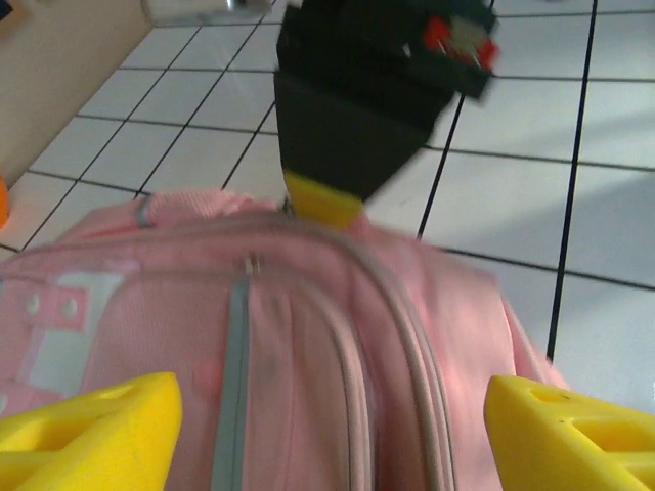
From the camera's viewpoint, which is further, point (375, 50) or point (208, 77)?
point (208, 77)

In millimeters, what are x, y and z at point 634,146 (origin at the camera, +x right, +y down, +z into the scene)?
(239, -78, 311)

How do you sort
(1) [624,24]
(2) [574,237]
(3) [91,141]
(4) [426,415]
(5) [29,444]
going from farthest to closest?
(3) [91,141]
(1) [624,24]
(2) [574,237]
(4) [426,415]
(5) [29,444]

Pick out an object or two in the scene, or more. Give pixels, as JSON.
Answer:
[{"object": "pink fabric", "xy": [307, 348]}]

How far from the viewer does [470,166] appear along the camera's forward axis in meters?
0.341

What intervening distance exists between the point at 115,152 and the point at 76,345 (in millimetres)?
321

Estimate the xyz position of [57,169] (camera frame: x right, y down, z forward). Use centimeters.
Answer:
(-32.9, -9.6, 49.2)

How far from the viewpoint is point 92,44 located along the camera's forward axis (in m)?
0.588

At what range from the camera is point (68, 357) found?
0.750 ft

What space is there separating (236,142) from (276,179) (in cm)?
8.0

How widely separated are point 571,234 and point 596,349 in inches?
3.29

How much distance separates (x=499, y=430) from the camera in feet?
0.289

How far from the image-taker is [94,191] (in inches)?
17.75

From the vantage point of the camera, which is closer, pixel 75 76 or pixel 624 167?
pixel 624 167

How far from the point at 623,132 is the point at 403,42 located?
1.012ft

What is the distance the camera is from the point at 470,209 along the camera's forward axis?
0.319m

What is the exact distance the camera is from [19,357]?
23.9 cm

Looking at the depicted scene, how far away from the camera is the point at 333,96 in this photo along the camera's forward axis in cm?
13.5
